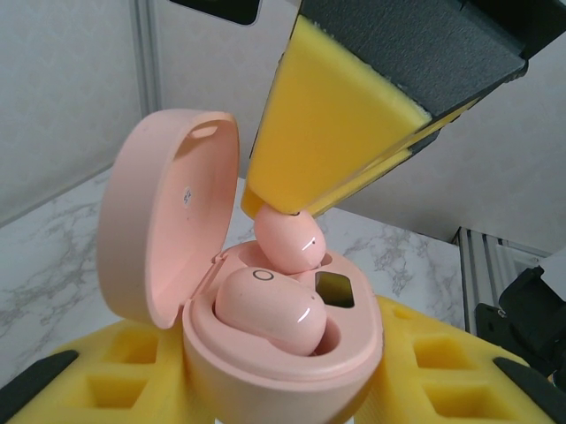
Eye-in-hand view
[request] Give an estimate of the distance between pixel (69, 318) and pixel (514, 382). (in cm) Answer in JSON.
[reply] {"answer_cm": 48.5}
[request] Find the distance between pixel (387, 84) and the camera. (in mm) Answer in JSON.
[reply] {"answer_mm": 66}
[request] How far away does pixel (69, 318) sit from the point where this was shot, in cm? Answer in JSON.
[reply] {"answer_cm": 42.1}
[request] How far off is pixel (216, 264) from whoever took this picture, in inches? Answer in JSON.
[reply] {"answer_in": 3.3}
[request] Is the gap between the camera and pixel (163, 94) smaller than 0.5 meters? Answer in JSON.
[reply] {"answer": false}
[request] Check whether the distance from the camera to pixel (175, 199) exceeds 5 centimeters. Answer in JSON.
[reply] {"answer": true}
